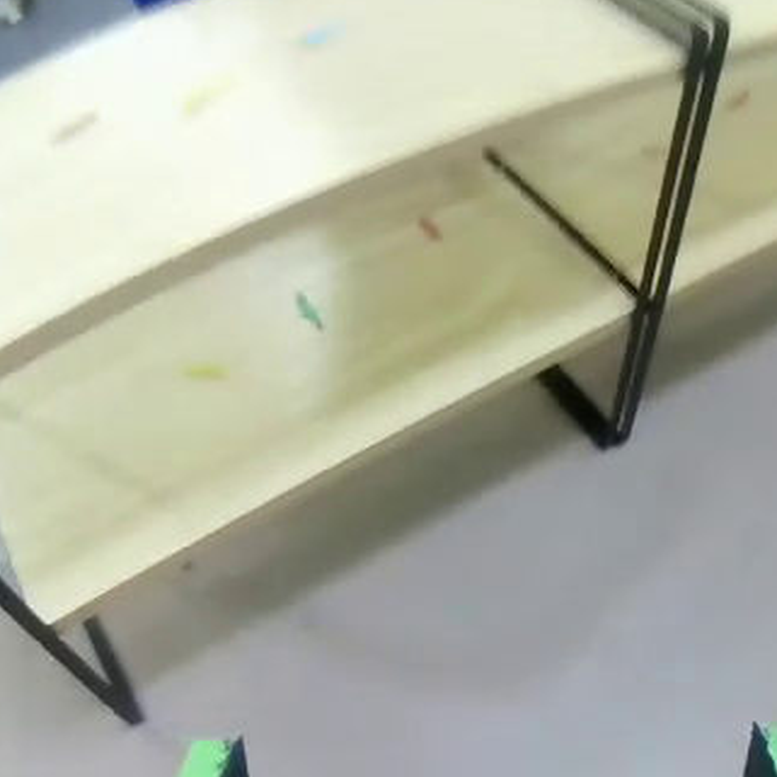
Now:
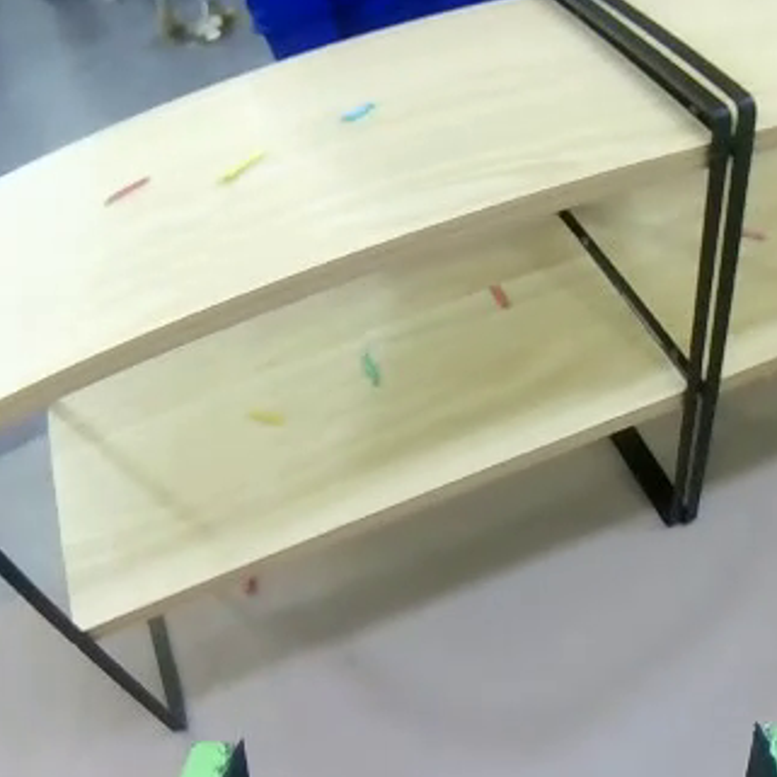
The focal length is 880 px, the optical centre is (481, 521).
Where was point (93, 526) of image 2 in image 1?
[32, 510]
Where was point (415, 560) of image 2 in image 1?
[354, 510]
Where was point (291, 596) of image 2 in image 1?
[230, 564]
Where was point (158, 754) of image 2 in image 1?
[119, 750]
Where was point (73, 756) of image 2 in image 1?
[24, 771]
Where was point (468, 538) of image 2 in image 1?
[405, 482]
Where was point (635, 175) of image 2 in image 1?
[621, 92]
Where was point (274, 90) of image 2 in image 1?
[216, 20]
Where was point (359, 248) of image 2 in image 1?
[368, 166]
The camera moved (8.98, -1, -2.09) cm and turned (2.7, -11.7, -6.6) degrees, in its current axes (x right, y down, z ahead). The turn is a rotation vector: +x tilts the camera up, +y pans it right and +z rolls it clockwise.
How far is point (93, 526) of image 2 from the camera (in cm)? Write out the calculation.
Same point in image 1: (32, 510)
Lens distortion: too large to triangulate
Estimated depth ≈ 52.2 cm
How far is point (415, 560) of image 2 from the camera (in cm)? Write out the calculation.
Same point in image 1: (354, 510)
Lens distortion: small
Without the rotation = (354, 510) rotated by (-2.7, 11.7, 6.6) degrees = (534, 547)
Shift in x = 534 - 415 = 119 px
Pixels from centre = 534 - 481 = 53 px
Depth = (focal length × move right - pixels from centre × move ahead) / shift = (880 × 8.98 - 53 × (-2.09)) / 119 = (7902.4 - (-110.77)) / 119 = 8013.17 / 119 = 67.3 cm
